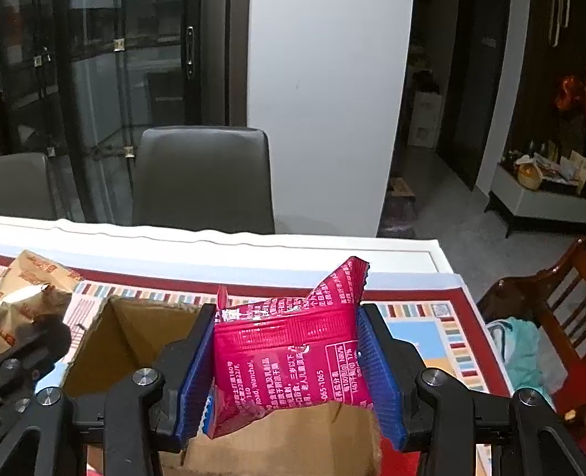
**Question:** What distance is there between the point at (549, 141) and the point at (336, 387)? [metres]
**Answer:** 2.734 m

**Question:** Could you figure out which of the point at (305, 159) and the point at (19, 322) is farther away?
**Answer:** the point at (305, 159)

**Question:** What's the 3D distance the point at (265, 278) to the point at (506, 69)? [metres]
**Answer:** 2.481 m

